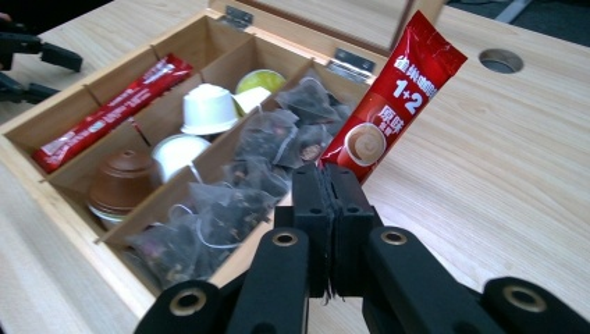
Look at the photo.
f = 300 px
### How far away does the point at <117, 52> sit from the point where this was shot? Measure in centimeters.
Roughly 41.1 centimeters.

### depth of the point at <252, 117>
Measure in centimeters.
That's 22.4 centimeters.

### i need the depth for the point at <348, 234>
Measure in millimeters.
Depth: 79 millimeters.

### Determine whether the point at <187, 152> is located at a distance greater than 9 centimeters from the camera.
yes

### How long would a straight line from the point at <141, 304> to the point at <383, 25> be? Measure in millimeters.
It's about 424 millimeters.

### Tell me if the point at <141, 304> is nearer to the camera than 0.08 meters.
no

